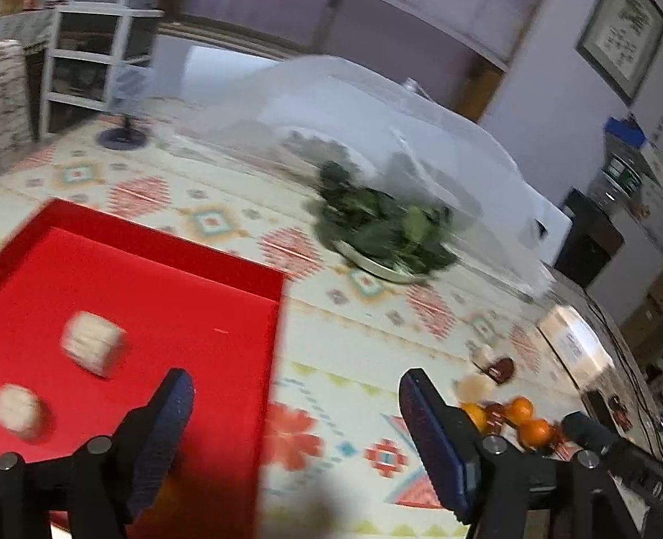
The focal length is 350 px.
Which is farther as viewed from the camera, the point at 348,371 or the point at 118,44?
the point at 118,44

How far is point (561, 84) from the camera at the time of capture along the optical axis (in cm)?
119.0

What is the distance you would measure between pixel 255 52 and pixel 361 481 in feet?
5.081

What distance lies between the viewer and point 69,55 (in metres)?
0.904

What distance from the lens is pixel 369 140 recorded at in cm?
58.8

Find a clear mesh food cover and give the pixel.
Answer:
(356, 124)

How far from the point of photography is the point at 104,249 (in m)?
0.262

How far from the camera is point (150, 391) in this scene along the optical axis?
198mm

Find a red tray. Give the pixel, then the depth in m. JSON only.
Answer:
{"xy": [207, 265], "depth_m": 0.283}

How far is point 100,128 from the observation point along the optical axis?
0.414m

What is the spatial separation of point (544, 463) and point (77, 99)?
5.368 ft

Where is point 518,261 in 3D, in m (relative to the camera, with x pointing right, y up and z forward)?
(0.332, 0.016, 0.554)

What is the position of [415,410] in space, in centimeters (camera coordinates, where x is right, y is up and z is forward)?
(2.6, -4.1, 9.5)

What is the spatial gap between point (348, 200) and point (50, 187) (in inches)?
14.15

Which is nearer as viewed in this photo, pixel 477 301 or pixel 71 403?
pixel 71 403

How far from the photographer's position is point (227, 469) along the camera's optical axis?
7.21 inches

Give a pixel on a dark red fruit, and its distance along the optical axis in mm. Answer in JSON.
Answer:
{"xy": [497, 367], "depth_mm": 345}

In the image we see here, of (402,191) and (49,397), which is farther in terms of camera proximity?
(402,191)

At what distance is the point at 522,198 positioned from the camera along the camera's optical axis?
1.810 ft

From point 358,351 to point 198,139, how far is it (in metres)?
0.369
